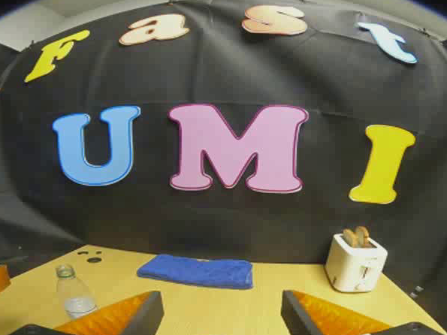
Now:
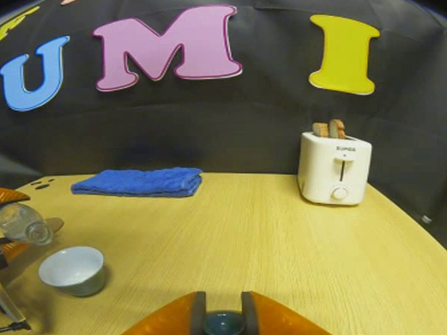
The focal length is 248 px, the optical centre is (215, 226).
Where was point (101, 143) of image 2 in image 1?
[157, 227]
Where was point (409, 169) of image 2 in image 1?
[409, 253]
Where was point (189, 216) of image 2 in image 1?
[260, 307]
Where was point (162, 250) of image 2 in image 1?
out of view
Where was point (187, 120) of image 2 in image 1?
[244, 220]
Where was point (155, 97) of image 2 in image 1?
[219, 197]
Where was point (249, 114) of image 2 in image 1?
[295, 219]
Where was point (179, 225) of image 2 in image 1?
[255, 321]
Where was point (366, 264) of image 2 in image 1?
out of view
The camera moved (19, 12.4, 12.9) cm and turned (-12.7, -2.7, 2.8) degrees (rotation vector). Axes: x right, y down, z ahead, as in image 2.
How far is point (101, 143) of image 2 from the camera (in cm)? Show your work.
Match in image 1: (157, 227)
Lens distortion: too large to triangulate
Depth: about 65.4 cm
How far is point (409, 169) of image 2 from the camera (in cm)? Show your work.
Match in image 1: (409, 253)
Lens distortion: too large to triangulate
Depth: about 58.3 cm
